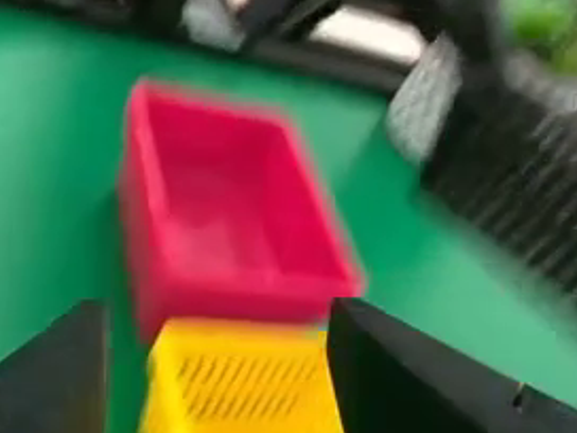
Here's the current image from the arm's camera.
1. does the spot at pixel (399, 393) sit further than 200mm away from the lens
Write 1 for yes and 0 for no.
0
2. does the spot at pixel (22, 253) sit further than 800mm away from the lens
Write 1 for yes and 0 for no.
0
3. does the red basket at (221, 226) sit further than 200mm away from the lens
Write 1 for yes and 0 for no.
1
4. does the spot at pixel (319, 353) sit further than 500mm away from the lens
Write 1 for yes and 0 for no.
0
